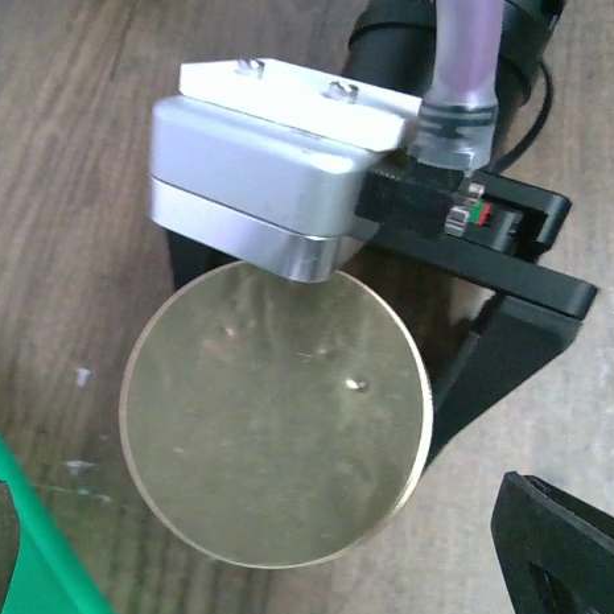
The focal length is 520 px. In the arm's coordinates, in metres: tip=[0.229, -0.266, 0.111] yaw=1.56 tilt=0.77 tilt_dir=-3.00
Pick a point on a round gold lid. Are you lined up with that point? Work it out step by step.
Round gold lid: at (273, 415)
Going straight down, the gripper lands at: (277, 506)
Gap right in the picture ≈ 0.000 m
Gap up in the picture ≈ 0.023 m
Picture right, in the arm's axes = (cos(yaw), sin(yaw)) = (cos(1.56), sin(1.56)) = (0.011, 1.000)
Picture up, in the arm's axes = (-sin(yaw), cos(yaw)) = (-1.000, 0.011)
Move = gap right × picture right + gap up × picture up = 0.000 × (0.011, 1.000) + 0.023 × (-1.000, 0.011) = (-0.023, 0.000) m
Target = tip + move = (0.229, -0.266) + (-0.023, 0.000) = (0.206, -0.266) m
Length of the move = √((-0.023)² + 0.000²) = 0.023 m
Lined up (within 0.02 m)? 0.023 ≥ 0.02, so no
